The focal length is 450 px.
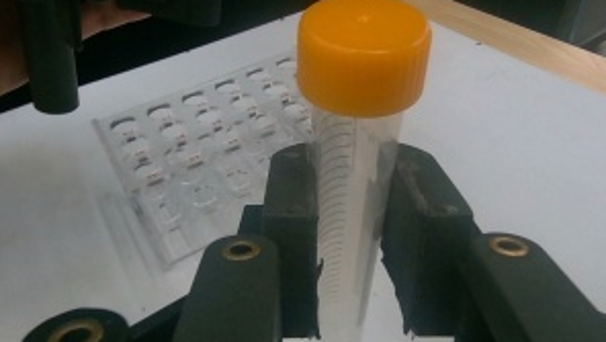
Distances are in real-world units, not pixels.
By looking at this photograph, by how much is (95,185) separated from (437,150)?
26.7 cm

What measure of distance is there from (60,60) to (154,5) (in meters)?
0.100

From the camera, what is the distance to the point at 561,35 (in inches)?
56.72

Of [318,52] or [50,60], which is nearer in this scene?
[318,52]

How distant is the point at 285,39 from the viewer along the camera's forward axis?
509 mm

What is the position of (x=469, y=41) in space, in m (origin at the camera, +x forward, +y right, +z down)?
(0.470, 0.177, -0.136)

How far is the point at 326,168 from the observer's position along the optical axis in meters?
0.083

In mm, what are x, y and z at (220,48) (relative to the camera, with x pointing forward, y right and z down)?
(508, -92, -138)

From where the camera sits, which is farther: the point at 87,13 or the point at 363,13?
the point at 87,13

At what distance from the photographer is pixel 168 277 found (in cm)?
27.7

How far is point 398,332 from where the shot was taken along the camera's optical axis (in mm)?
235

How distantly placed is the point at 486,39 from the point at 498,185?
268mm

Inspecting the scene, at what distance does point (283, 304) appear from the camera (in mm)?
79

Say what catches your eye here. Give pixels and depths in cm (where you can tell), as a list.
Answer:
- orange cap [361, 37]: 6.4 cm
- clear tube [340, 218]
- clear rack [191, 164]

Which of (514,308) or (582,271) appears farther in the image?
(582,271)

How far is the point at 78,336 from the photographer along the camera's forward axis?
2.33 inches

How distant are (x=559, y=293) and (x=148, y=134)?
0.255 meters

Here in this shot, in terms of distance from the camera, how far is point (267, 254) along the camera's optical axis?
0.231 feet
